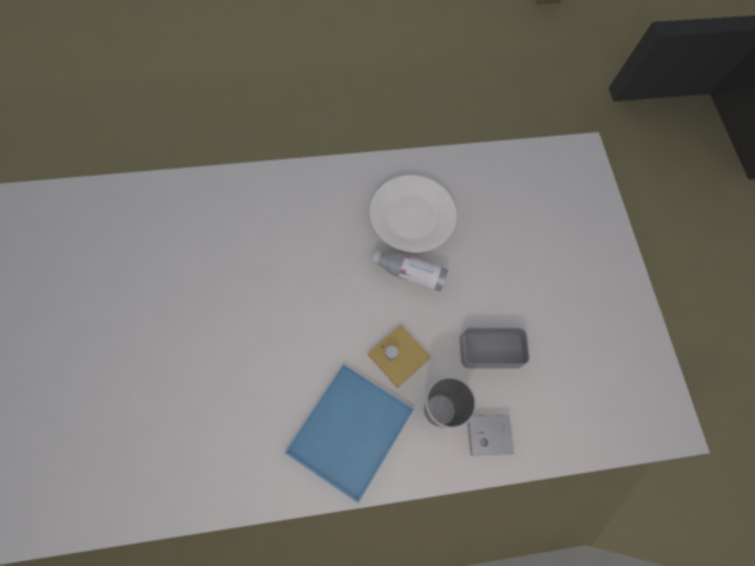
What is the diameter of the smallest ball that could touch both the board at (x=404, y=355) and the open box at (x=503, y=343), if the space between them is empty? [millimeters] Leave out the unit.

62

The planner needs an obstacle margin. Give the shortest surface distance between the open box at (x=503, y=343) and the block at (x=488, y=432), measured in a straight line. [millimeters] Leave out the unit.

94

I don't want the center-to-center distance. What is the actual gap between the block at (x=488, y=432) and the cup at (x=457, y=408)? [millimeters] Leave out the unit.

20

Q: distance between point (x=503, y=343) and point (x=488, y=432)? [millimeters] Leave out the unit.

185

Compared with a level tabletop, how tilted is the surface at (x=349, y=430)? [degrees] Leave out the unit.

0

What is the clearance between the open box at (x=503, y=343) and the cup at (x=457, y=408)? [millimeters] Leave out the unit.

66

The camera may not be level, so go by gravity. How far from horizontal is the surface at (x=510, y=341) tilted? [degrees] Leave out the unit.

0

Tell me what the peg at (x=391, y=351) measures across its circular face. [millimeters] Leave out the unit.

24

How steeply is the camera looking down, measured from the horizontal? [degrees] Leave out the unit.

69

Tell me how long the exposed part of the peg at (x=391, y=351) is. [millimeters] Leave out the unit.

26

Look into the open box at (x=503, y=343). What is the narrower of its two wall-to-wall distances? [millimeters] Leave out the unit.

72

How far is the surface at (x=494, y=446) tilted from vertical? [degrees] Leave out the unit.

90

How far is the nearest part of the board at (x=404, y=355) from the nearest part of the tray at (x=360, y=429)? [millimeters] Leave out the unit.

19

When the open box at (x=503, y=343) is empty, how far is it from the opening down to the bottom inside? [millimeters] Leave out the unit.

35

